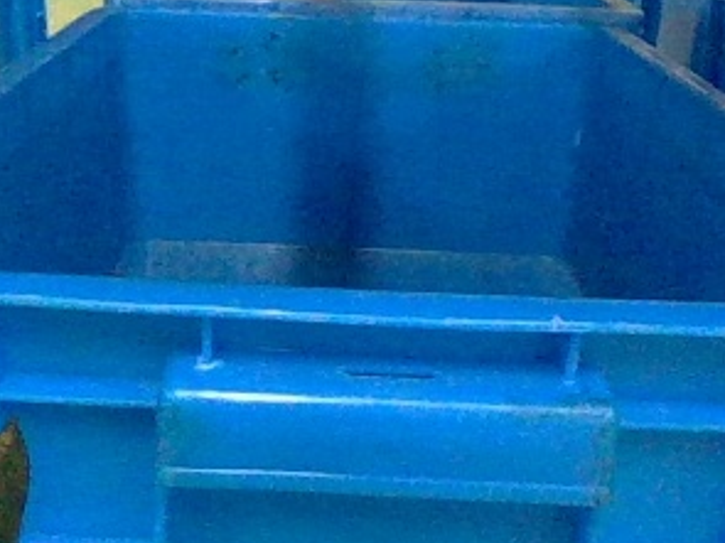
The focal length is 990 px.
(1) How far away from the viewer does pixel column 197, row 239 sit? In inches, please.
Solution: 25.5
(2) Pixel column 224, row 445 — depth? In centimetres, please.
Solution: 22.2
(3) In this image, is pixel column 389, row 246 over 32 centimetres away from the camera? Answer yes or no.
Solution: yes
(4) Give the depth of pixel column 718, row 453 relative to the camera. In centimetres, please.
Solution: 24.1
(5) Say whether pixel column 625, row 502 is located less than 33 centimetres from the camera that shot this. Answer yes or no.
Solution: yes
